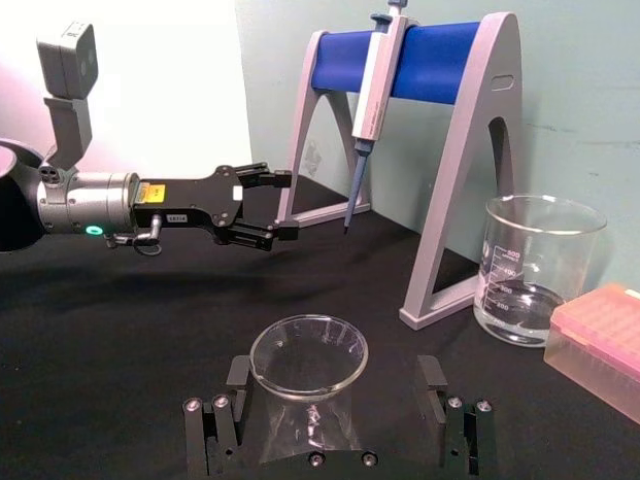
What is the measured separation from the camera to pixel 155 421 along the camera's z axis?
0.299 metres

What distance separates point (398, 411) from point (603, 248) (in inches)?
9.80

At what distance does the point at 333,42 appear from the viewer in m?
0.505

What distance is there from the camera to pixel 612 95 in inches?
13.46

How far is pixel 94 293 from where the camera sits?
0.464 metres

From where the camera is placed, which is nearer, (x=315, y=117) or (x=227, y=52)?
(x=315, y=117)

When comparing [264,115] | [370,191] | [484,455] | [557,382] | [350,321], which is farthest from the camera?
[264,115]

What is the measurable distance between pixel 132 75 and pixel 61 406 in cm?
83.9

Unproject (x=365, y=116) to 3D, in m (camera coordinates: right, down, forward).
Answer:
(0.046, -0.126, 0.415)

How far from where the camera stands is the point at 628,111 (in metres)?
0.335

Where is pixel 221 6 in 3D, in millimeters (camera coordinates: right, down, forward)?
(-235, -556, 954)

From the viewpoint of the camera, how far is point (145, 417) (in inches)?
11.94

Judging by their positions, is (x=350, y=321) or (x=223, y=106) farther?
(x=223, y=106)

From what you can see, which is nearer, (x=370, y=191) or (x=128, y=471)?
(x=128, y=471)

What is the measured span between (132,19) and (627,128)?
0.959 metres

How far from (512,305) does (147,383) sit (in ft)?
1.051

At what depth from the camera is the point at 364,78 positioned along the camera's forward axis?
16.17 inches

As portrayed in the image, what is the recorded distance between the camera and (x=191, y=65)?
0.978 m

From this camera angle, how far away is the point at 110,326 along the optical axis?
0.406 m

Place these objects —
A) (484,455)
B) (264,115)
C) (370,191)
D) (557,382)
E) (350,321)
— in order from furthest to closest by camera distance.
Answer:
(264,115)
(370,191)
(350,321)
(557,382)
(484,455)

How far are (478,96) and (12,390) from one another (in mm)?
452

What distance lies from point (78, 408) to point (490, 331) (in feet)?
1.175

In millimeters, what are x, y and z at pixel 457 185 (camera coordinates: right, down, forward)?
(119, -47, 352)
